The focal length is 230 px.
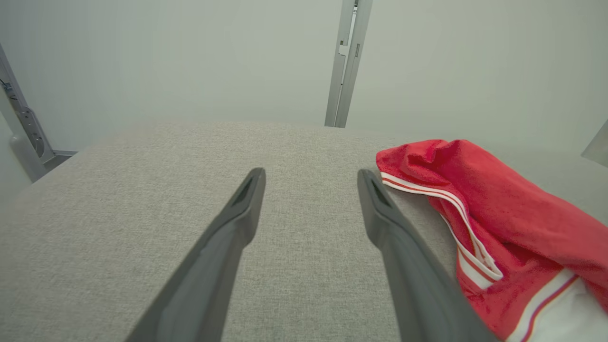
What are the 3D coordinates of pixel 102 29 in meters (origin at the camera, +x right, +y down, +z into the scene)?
(-0.563, -0.372, 0.622)

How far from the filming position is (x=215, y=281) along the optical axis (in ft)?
0.205

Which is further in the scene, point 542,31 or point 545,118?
point 545,118

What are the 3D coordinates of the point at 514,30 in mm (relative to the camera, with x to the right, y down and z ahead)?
(598, -373, 630)

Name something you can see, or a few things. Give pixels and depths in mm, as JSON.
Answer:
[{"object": "garment", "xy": [503, 223], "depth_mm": 201}]

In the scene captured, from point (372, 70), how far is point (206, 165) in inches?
22.96

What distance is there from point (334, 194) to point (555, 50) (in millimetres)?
896

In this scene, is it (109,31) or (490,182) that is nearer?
(490,182)

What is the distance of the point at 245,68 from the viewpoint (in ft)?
2.261

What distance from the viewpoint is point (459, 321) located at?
0.051 meters

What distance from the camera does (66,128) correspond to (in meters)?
0.776

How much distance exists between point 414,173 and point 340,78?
0.519 m

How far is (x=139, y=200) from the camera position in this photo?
24.9cm

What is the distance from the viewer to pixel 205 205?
9.81 inches

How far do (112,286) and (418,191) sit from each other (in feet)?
0.983

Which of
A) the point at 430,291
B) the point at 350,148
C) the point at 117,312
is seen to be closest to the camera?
the point at 430,291

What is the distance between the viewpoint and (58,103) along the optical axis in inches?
28.68

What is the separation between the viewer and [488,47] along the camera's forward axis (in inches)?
25.82
